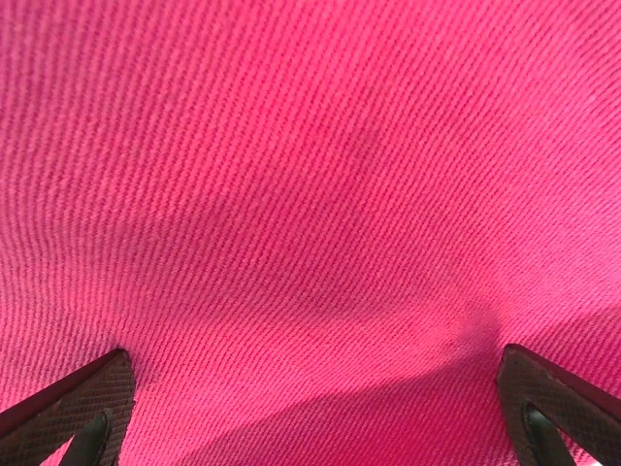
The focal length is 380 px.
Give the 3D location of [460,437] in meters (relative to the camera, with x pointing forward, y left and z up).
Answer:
(0.096, -0.038, -0.051)

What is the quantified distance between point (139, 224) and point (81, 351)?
3.7cm

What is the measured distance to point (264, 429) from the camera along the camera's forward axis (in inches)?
3.94

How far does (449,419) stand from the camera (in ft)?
0.317

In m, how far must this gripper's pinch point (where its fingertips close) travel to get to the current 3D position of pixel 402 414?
0.026

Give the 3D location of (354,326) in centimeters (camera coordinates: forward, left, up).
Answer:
(8.9, -1.1, -2.1)

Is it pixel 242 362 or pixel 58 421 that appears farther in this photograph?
pixel 242 362

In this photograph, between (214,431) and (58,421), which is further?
(214,431)

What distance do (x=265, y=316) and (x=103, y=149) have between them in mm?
48

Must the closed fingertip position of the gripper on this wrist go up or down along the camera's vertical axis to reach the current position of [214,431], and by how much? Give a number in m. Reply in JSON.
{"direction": "down", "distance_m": 0.018}

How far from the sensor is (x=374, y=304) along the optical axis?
0.283 ft

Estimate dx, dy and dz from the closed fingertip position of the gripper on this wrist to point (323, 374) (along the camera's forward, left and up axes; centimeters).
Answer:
(-0.1, -0.2, -0.1)

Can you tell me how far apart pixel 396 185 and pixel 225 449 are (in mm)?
82

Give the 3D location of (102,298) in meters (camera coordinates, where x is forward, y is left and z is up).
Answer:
(0.085, 0.046, -0.014)

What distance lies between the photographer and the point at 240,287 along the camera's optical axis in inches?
3.31

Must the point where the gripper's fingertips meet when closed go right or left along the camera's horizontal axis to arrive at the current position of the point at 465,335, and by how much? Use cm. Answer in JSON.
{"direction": "right", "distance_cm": 3.6}

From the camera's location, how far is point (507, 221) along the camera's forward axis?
0.082 m

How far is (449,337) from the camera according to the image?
0.300 feet

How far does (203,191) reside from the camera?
0.077 meters

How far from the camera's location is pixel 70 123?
7.1 cm

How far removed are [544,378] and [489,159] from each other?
0.148 ft

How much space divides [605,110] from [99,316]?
0.379 ft

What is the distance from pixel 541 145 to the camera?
0.254 ft
